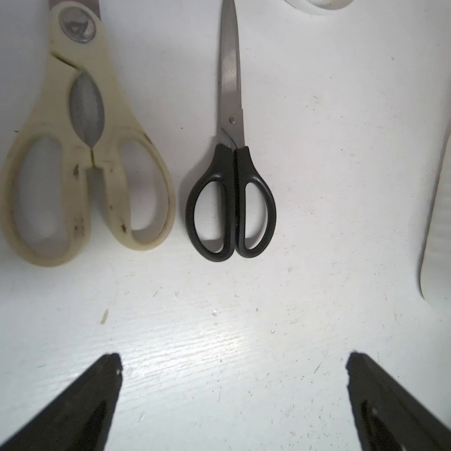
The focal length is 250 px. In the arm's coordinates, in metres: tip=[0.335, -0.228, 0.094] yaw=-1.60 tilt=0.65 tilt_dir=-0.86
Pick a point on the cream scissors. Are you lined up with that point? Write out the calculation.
Cream scissors: at (77, 60)
Spot straight below the gripper: (175, 297)
Gap right in the image ~ -0.050 m
Gap up in the image ~ 0.125 m
Image right, in the arm's axes = (cos(yaw), sin(yaw)) = (cos(-1.60), sin(-1.60)) = (-0.029, -1.000)
Image up, in the arm's axes = (-sin(yaw), cos(yaw)) = (1.000, -0.029)
Move = gap right * image right + gap up * image up = -0.050 * (-0.029, -1.000) + 0.125 * (1.000, -0.029) = (0.126, 0.046) m
Goal = tip + move = (0.335, -0.228) + (0.126, 0.046) = (0.461, -0.182) m
Length of the move = sqrt(0.126**2 + 0.046**2) = 0.134 m
Lined up (within 0.02 m)? 0.134 >= 0.02, so no
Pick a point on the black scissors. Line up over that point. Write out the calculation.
Black scissors: at (233, 171)
Spot straight below the gripper: (175, 297)
Gap right in the image ~ 0.038 m
Gap up in the image ~ 0.078 m
Image right, in the arm's axes = (cos(yaw), sin(yaw)) = (cos(-1.60), sin(-1.60)) = (-0.029, -1.000)
Image up, in the arm's axes = (-sin(yaw), cos(yaw)) = (1.000, -0.029)
Move = gap right * image right + gap up * image up = 0.038 * (-0.029, -1.000) + 0.078 * (1.000, -0.029) = (0.077, -0.040) m
Goal = tip + move = (0.335, -0.228) + (0.077, -0.040) = (0.412, -0.268) m
Length of the move = sqrt(0.077**2 + (-0.040)**2) = 0.087 m
Already lined up (within 0.02 m)? 0.087 >= 0.02, so no
